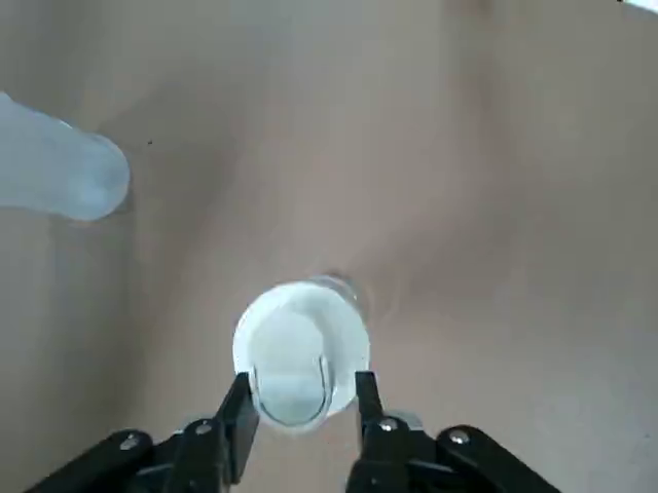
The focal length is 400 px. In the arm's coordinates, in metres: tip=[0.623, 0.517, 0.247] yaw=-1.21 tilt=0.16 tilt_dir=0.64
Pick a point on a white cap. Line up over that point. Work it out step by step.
White cap: pixel (300, 341)
Spot straight below the gripper: (308, 387)
Error right in the image ≈ -0.003 m
Error up in the image ≈ 0.018 m
Image right, in the arm's axes = (cos(yaw), sin(yaw)) = (cos(-1.21), sin(-1.21)) = (0.353, -0.936)
Image up, in the arm's axes = (-sin(yaw), cos(yaw)) = (0.936, 0.353)
Move = error right × image right + error up × image up = -0.003 × (0.353, -0.936) + 0.018 × (0.936, 0.353) = (0.016, 0.009) m
Goal = tip + move = (0.623, 0.517) + (0.016, 0.009) = (0.639, 0.526) m
Distance to move = √(0.016² + 0.009²) = 0.018 m
Lined up before moving (within 0.02 m)? 0.018 < 0.02, so yes
